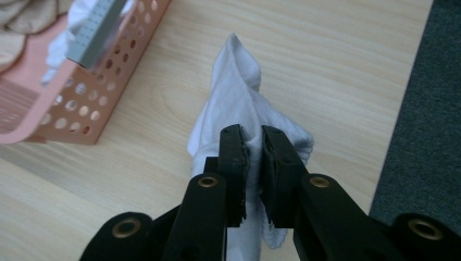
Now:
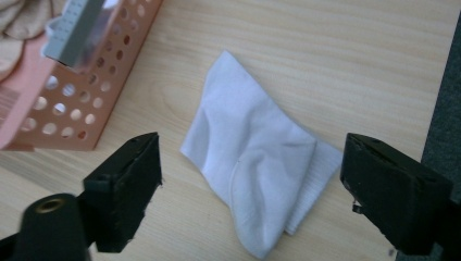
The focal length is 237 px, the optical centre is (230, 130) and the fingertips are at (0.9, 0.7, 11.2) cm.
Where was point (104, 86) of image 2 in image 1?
[110, 85]
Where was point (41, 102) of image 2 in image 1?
[58, 99]
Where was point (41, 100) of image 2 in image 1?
[59, 97]
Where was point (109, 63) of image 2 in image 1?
[116, 65]
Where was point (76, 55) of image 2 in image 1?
[93, 59]
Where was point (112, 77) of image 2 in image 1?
[117, 78]
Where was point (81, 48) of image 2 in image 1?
[97, 53]
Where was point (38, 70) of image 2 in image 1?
[59, 70]
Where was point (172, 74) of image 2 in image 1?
[172, 78]
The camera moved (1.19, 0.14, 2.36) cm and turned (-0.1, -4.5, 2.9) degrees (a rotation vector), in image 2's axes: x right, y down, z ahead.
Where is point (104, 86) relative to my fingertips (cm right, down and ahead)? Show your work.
Match in image 1: (110, 85)
Lens distortion: small
Without the rotation = (110, 85) rotated by (0.1, 4.5, -2.9) degrees = (130, 92)
Parallax in x = 130 − 104 = 26 px
Pixels from centre = 130 − 230 = -100 px
Depth = (focal length × move right − pixels from centre × move ahead) ÷ parallax = (237 × 1.19 − (-100) × 2.36) ÷ 26 = (282.03 − (-236)) ÷ 26 = 518.03 ÷ 26 = 19.9 cm
Right of the camera = (x − centre x) × depth ÷ focal length = (104 − 230) × 19.9 ÷ 237 = -10.6 cm
Down from the camera = (y − centre y) × depth ÷ focal length = (86 − 130) × 19.9 ÷ 237 = -3.7 cm
Offset = (right, down, depth) − fingertips = (-10.6, -3.7, 19.9) − (0.9, 0.7, 11.2) = (-11.5, -4.4, 8.7) cm
Would closing now pinch that exact spot? no
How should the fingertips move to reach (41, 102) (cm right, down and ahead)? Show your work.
Match in image 1: (58, 99)
Lens distortion: small
Without the rotation = (58, 99) rotated by (0.1, 4.5, -2.9) degrees = (84, 108)
Parallax in x = 84 − 41 = 43 px
Pixels from centre = 84 − 230 = -146 px
Depth = (focal length × move right − pixels from centre × move ahead) ÷ parallax = (237 × 1.19 − (-146) × 2.36) ÷ 43 = (282.03 − (-344.56)) ÷ 43 = 626.59 ÷ 43 = 14.6 cm
Right of the camera = (x − centre x) × depth ÷ focal length = (41 − 230) × 14.6 ÷ 237 = -11.6 cm
Down from the camera = (y − centre y) × depth ÷ focal length = (102 − 130) × 14.6 ÷ 237 = -1.7 cm
Offset = (right, down, depth) − fingertips = (-11.6, -1.7, 14.6) − (0.9, 0.7, 11.2) = (-12.5, -2.4, 3.4) cm
Would closing now pinch that exact spot? no
